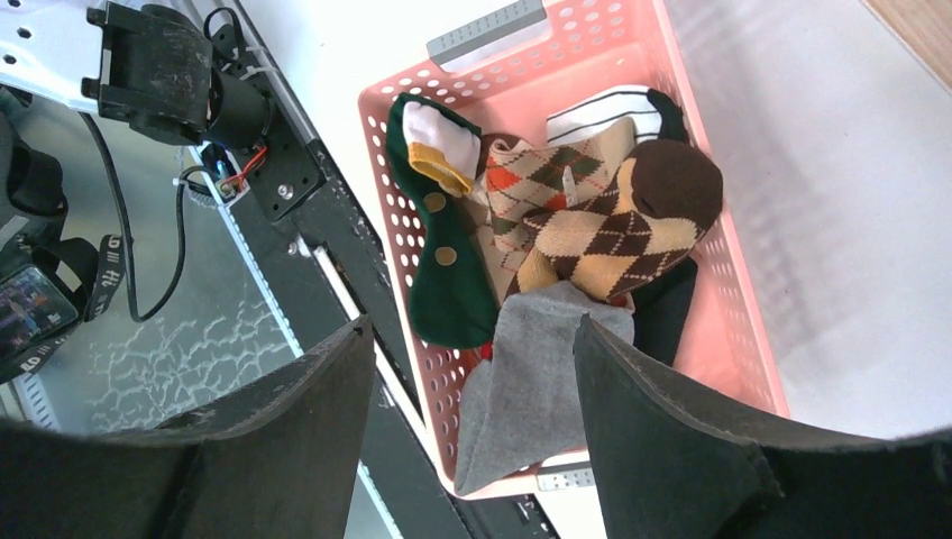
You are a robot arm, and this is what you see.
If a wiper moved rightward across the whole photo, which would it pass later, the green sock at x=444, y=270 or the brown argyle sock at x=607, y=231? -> The brown argyle sock.
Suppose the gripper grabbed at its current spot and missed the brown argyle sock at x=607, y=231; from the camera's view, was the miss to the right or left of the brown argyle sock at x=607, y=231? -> Left.
